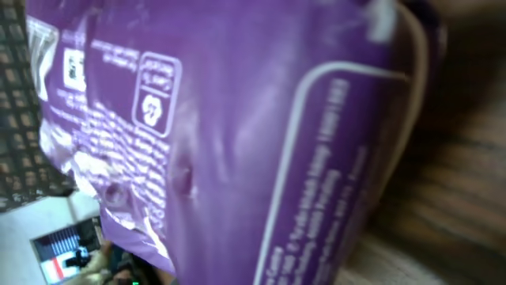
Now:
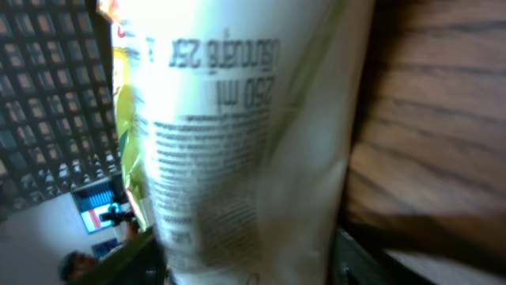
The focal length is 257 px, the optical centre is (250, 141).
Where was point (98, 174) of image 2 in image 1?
[51, 185]
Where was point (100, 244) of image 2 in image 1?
out of view
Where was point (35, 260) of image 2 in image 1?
out of view
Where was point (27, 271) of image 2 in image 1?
out of view
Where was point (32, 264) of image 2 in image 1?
out of view
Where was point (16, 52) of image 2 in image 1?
out of view
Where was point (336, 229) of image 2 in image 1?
on the gripper
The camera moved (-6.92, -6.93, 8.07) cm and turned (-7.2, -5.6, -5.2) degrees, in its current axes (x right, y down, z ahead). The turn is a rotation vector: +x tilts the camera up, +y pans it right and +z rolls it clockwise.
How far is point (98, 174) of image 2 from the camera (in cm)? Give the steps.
In image 1: (51, 185)
Lens distortion: small
Without the rotation = (51, 185) rotated by (7.2, 5.6, 5.2) degrees = (88, 135)
Disparity in y = 135 - 174 = -39 px
Pixels from centre = 135 - 141 = -6 px
Depth = (focal length * move down - pixels from centre * move ahead) / disparity = (257 * (-6.93) - (-6) * 8.07) / (-39) = (-1781.01 - (-48.42)) / (-39) = -1732.59 / (-39) = 44.4 cm
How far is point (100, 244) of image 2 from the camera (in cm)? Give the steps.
In image 1: out of view, so can't triangulate
Depth by eye ≈ 269.1 cm
